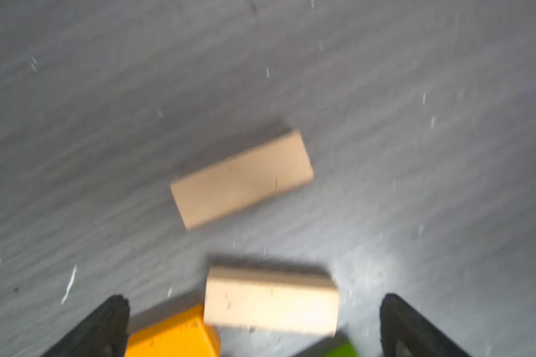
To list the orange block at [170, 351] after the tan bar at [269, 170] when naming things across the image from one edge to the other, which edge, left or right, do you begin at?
right

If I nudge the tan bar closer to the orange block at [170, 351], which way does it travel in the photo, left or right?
left

